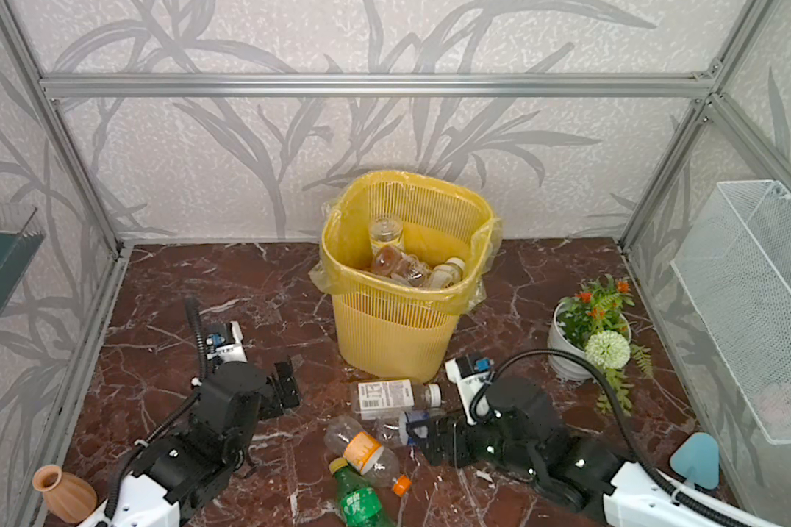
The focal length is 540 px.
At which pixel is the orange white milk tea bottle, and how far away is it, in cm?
(445, 275), 92.9 cm
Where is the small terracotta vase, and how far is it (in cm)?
(62, 491), 76.8 cm
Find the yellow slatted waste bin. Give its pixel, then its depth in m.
(390, 327), 0.843 m
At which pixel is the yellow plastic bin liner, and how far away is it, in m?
(419, 234), 0.999 m
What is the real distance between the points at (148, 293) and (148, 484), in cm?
67.0
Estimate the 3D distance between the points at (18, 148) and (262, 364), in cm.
56.9
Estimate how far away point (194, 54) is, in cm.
93.4
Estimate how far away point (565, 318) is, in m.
0.994
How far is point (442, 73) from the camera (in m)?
0.964
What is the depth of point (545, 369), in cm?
102.1
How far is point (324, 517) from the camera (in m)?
0.853
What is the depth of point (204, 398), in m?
0.586
